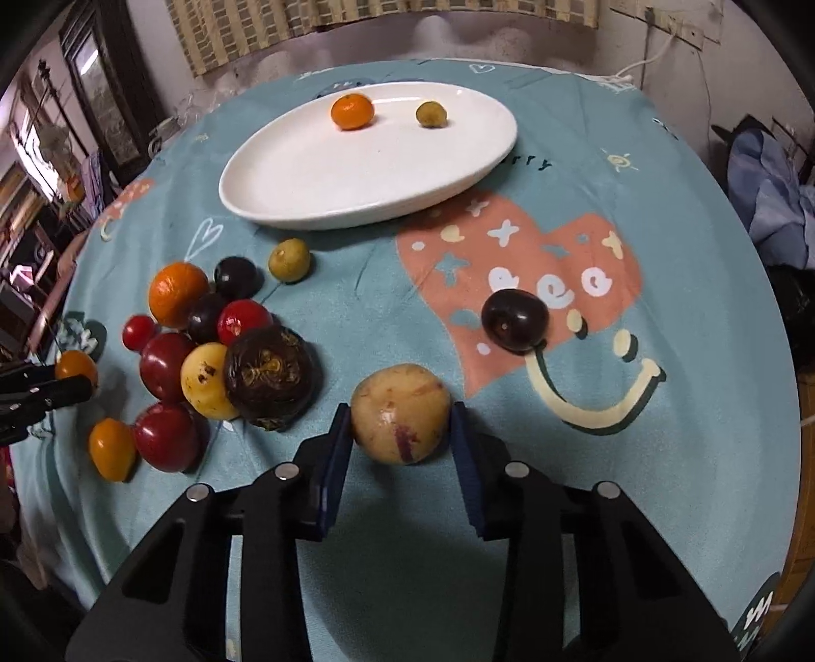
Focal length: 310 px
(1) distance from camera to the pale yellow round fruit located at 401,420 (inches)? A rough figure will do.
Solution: I'd estimate 4in.
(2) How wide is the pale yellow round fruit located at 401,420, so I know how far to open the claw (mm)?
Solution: 37mm
